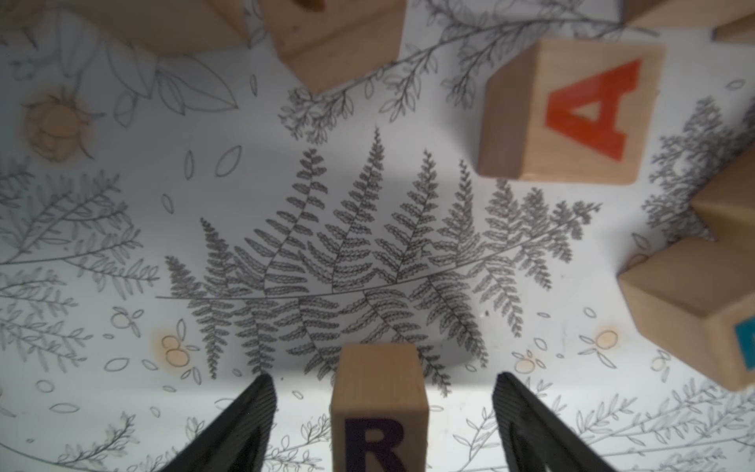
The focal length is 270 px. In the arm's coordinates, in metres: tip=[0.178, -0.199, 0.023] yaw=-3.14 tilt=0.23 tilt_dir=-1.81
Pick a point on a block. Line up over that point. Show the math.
Block: at (572, 113)
Spot straight below the gripper: (381, 384)
Gap right in the image ~ 0.043 m
Gap up in the image ~ 0.082 m
Image right, in the arm's axes = (cos(yaw), sin(yaw)) = (cos(-3.14), sin(-3.14)) = (-1.000, -0.002)
Image up, in the arm's axes = (-sin(yaw), cos(yaw)) = (0.002, -1.000)
Move = gap right * image right + gap up * image up = 0.043 * (-1.000, -0.002) + 0.082 * (0.002, -1.000) = (-0.043, -0.082) m
New position = tip + move = (0.178, -0.199) + (-0.043, -0.082) = (0.135, -0.281) m
Length of the move = sqrt((-0.043)**2 + (-0.082)**2) = 0.093 m
Lined up to begin with (within 0.02 m)? 0.093 >= 0.02, so no
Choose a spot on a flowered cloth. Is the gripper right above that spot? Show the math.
Flowered cloth: at (122, 253)
Spot straight below the gripper: (381, 384)
Gap right in the image ~ -0.093 m
Gap up in the image ~ 0.042 m
Image right, in the arm's axes = (cos(yaw), sin(yaw)) = (cos(-3.14), sin(-3.14)) = (-1.000, -0.002)
Image up, in the arm's axes = (-sin(yaw), cos(yaw)) = (0.002, -1.000)
Move = gap right * image right + gap up * image up = -0.093 * (-1.000, -0.002) + 0.042 * (0.002, -1.000) = (0.093, -0.042) m
New position = tip + move = (0.178, -0.199) + (0.093, -0.042) = (0.271, -0.241) m
Length of the move = sqrt(0.093**2 + (-0.042)**2) = 0.102 m
Lined up (within 0.02 m)? 0.102 >= 0.02, so no
